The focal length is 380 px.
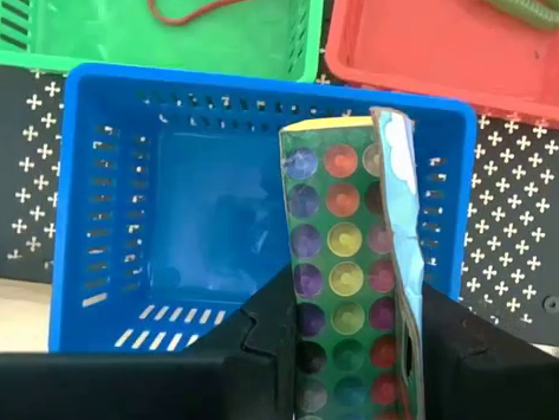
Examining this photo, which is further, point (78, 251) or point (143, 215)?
point (143, 215)

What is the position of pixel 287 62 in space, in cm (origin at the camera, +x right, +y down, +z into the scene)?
(0.5, -7.6, 19.6)

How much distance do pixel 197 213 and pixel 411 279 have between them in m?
0.14

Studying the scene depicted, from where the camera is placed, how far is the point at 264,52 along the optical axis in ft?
0.65

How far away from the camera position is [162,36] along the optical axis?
0.659 ft

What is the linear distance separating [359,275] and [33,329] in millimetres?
364

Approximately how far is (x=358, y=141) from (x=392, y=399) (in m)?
0.06

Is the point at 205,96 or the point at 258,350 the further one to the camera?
the point at 205,96

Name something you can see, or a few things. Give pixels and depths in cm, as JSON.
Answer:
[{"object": "green basket", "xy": [116, 33], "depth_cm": 20.1}, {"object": "red basket", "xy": [469, 56], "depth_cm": 19.2}, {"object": "blue basket", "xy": [175, 210], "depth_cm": 20.1}]

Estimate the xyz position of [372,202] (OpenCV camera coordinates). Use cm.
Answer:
(2.0, -0.2, 8.0)

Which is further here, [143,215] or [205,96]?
[143,215]

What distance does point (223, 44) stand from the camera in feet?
0.65

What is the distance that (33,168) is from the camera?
0.671 feet

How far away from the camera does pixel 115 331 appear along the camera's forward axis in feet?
0.57

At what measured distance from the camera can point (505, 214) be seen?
0.20 meters

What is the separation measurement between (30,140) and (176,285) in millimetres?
104

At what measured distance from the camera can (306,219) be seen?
0.08m

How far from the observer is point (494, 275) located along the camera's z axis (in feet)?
0.65
